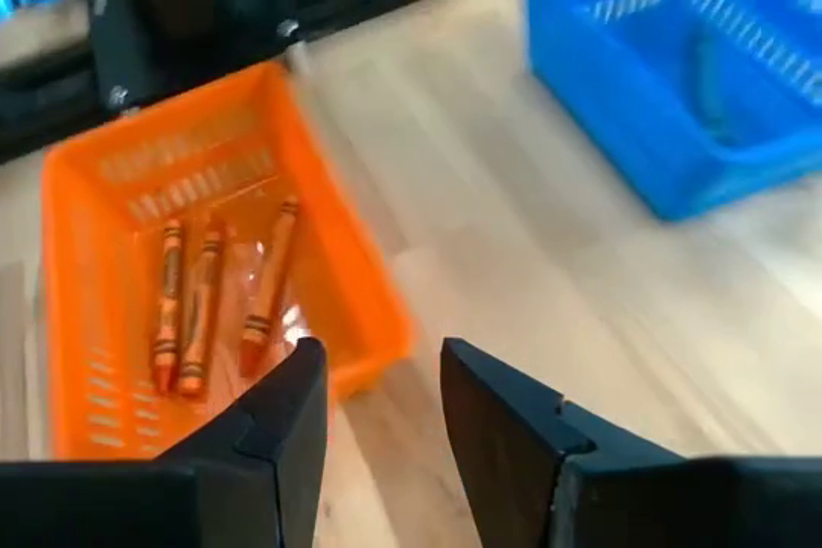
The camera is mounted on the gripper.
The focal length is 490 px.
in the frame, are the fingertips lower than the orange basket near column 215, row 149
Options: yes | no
yes
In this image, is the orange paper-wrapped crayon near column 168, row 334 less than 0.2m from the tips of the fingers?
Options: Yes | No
Yes
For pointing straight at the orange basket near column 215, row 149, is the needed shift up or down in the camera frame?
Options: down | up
up
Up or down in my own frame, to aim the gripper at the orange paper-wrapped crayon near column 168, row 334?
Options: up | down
down
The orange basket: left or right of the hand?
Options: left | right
left
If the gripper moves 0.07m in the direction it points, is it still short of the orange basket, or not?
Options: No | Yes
Yes
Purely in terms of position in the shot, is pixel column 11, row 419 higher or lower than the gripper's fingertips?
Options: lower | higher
lower
